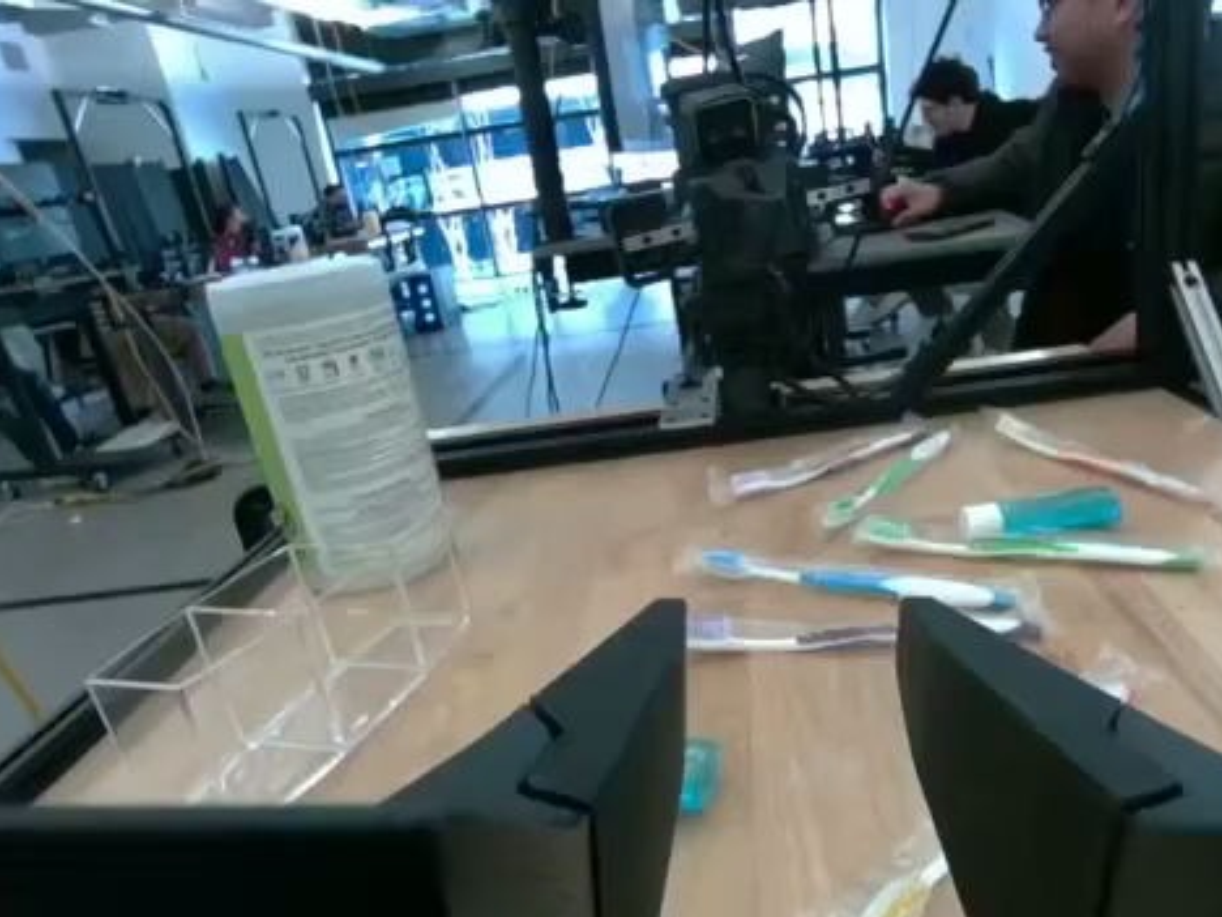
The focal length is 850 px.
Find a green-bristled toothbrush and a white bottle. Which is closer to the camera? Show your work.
Green-bristled toothbrush: at (844, 508), depth ≈ 58.0 cm
White bottle: at (304, 314), depth ≈ 50.3 cm
Compare the depths: 50.3 < 58.0
Closer: white bottle
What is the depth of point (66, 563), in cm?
314.0
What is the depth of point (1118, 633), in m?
0.401
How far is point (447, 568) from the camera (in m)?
0.585
